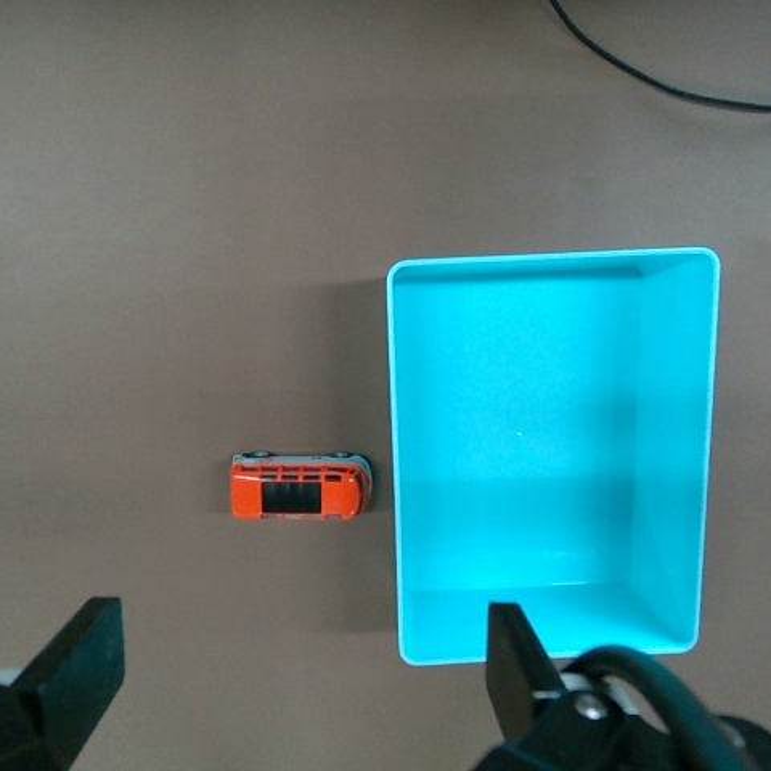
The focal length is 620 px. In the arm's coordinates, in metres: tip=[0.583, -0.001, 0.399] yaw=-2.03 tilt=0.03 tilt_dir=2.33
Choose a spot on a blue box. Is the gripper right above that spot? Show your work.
Blue box: at (551, 376)
Going straight down, the gripper lands at: (339, 389)
Gap right in the picture ~ 0.191 m
Gap up in the picture ~ 0.010 m
Picture right, in the arm's axes = (cos(yaw), sin(yaw)) = (cos(-2.03), sin(-2.03)) = (-0.443, -0.896)
Picture up, in the arm's axes = (-sin(yaw), cos(yaw)) = (0.896, -0.443)
Move = gap right * picture right + gap up * picture up = 0.191 * (-0.443, -0.896) + 0.010 * (0.896, -0.443) = (-0.076, -0.176) m
Goal = tip + move = (0.583, -0.001) + (-0.076, -0.176) = (0.507, -0.177) m
Length of the move = sqrt((-0.076)**2 + (-0.176)**2) = 0.192 m
Lined up (within 0.02 m)? 0.192 >= 0.02, so no
